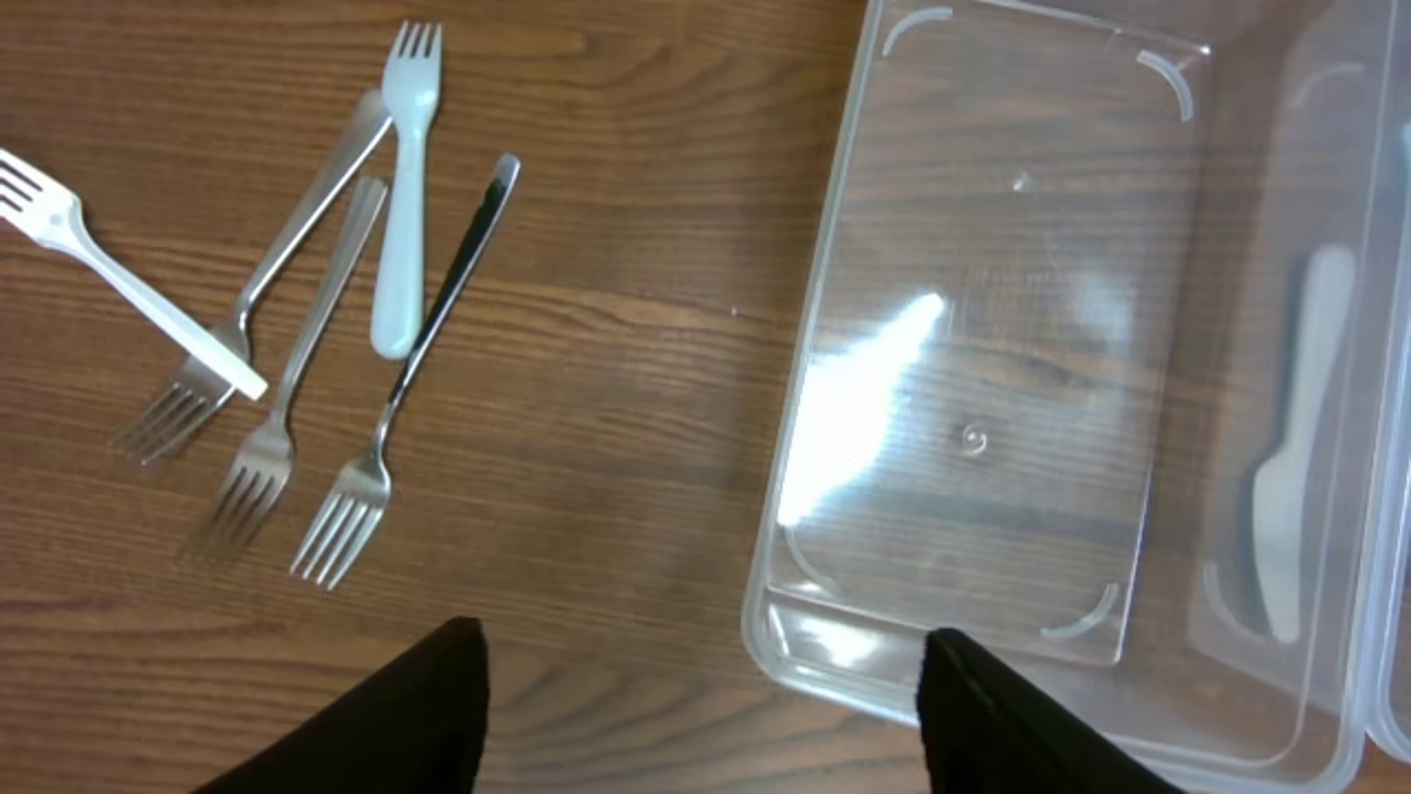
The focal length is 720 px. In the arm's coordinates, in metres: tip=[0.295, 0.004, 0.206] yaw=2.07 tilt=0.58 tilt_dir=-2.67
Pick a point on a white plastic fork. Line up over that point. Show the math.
White plastic fork: pixel (40, 206)
Going straight down, the gripper lands at: (695, 541)
Error right in the picture ≈ -0.292 m
Error up in the picture ≈ 0.143 m
Picture right, in the arm's axes = (cos(yaw), sin(yaw)) = (cos(2.07), sin(2.07)) = (-0.479, 0.878)
Picture up, in the arm's axes = (-sin(yaw), cos(yaw)) = (-0.878, -0.479)
Move = error right × picture right + error up × picture up = -0.292 × (-0.479, 0.878) + 0.143 × (-0.878, -0.479) = (0.014, -0.325) m
Target = tip + move = (0.295, 0.004) + (0.014, -0.325) = (0.309, -0.321) m
Distance to move = √(0.014² + (-0.325)²) = 0.325 m
Lined up before moving (within 0.02 m)? 0.325 ≥ 0.02, so no
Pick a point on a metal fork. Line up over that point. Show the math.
Metal fork: pixel (356, 506)
Going straight down, the gripper lands at: (695, 541)
Error right in the picture ≈ -0.146 m
Error up in the picture ≈ 0.014 m
Picture right, in the arm's axes = (cos(yaw), sin(yaw)) = (cos(2.07), sin(2.07)) = (-0.479, 0.878)
Picture up, in the arm's axes = (-sin(yaw), cos(yaw)) = (-0.878, -0.479)
Move = error right × picture right + error up × picture up = -0.146 × (-0.479, 0.878) + 0.014 × (-0.878, -0.479) = (0.058, -0.135) m
Target = tip + move = (0.295, 0.004) + (0.058, -0.135) = (0.353, -0.131) m
Distance to move = √(0.058² + (-0.135)²) = 0.147 m
Lined up before moving (within 0.02 m)? 0.147 ≥ 0.02, so no
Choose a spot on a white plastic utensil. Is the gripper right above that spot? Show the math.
White plastic utensil: pixel (1282, 477)
Going straight down, the gripper lands at: (695, 541)
Error right in the picture ≈ 0.258 m
Error up in the picture ≈ 0.029 m
Picture right, in the arm's axes = (cos(yaw), sin(yaw)) = (cos(2.07), sin(2.07)) = (-0.479, 0.878)
Picture up, in the arm's axes = (-sin(yaw), cos(yaw)) = (-0.878, -0.479)
Move = error right × picture right + error up × picture up = 0.258 × (-0.479, 0.878) + 0.029 × (-0.878, -0.479) = (-0.149, 0.213) m
Target = tip + move = (0.295, 0.004) + (-0.149, 0.213) = (0.146, 0.217) m
Distance to move = √((-0.149)² + 0.213²) = 0.260 m
Lined up (within 0.02 m)? 0.260 ≥ 0.02, so no
